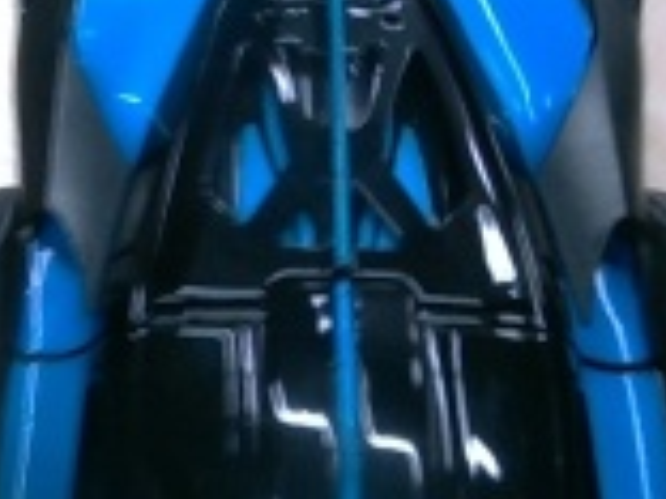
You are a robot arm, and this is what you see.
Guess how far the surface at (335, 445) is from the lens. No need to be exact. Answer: 72 mm
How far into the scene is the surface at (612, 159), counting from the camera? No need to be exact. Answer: 82 mm
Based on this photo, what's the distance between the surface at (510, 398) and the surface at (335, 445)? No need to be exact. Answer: 15 mm
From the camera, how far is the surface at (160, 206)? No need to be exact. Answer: 78 mm
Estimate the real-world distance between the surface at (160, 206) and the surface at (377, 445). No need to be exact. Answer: 26 mm
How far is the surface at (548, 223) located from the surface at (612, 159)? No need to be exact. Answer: 8 mm
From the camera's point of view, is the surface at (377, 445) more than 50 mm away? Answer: yep
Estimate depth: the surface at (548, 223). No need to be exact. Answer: 80 mm
